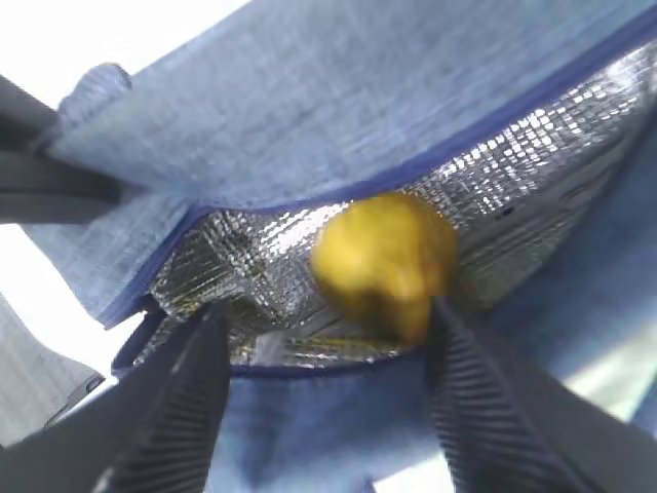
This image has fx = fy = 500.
Q: How far back from the lens is the spot at x=585, y=461?
1) 6 cm 2) 3 cm
A: 1
Q: Find the distance between the spot at x=529, y=413 and the camera.
1) 4 cm 2) 7 cm
A: 2
Q: does the spot at x=65, y=244 exceed 20 cm in distance from the camera
1) No 2) Yes
A: 1
Q: Work out how far the spot at x=105, y=403 is from the camera's viewpoint.
1) 15 cm 2) 4 cm 3) 8 cm 4) 29 cm
A: 3
Q: Is the spot at x=134, y=467 less than 4 cm out from the lens?
1) Yes 2) No
A: 2
